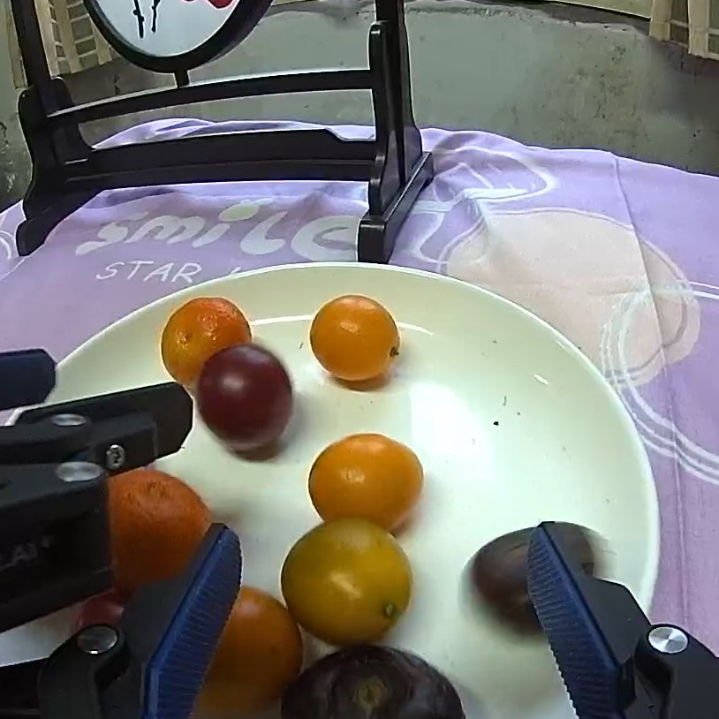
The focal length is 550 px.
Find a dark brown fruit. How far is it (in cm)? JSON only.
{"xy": [242, 387], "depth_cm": 18.5}
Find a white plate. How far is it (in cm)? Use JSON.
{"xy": [517, 431], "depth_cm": 21.9}
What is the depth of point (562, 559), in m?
0.100
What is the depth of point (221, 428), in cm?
18.9
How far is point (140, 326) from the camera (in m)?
0.249
